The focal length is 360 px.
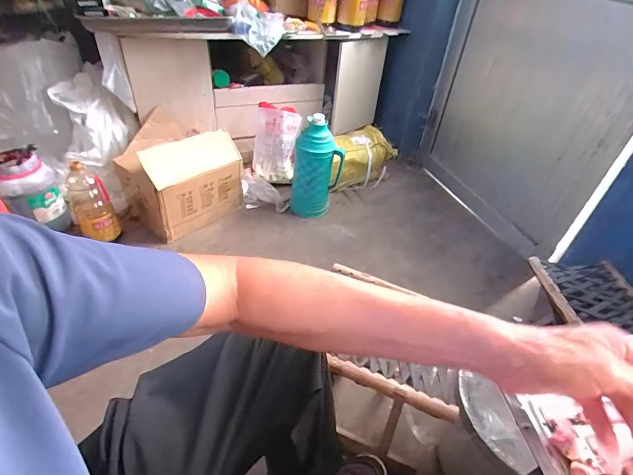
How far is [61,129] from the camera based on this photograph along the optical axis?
4.026ft

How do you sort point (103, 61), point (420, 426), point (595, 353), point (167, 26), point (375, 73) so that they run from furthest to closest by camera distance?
point (375, 73) > point (103, 61) > point (167, 26) > point (420, 426) > point (595, 353)

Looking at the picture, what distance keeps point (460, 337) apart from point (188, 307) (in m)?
0.21

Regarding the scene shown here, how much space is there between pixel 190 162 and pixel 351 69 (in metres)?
0.83

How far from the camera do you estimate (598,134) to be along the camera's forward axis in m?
1.04

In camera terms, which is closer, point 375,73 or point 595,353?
point 595,353

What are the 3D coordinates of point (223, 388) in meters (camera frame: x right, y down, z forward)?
(-0.113, 0.182, 0.439)

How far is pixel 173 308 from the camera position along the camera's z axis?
10.48 inches

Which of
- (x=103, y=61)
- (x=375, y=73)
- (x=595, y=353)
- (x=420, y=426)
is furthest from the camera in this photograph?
(x=375, y=73)

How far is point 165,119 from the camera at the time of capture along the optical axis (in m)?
1.24

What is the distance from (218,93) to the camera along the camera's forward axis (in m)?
1.35

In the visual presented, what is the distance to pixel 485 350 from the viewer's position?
0.28 meters

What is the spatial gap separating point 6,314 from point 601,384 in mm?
367

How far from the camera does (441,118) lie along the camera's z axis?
62.43 inches

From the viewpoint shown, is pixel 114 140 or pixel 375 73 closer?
pixel 114 140

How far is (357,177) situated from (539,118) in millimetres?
676

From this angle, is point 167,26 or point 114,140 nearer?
point 167,26

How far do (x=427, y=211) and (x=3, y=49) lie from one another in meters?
1.49

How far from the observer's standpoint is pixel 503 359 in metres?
0.28

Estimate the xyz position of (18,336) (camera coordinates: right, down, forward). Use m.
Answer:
(-0.153, 0.050, 0.186)

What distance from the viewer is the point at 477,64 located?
1.43m

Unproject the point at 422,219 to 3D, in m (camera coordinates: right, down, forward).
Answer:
(0.428, -0.071, 1.469)

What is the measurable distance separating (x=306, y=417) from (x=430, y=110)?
1464 mm
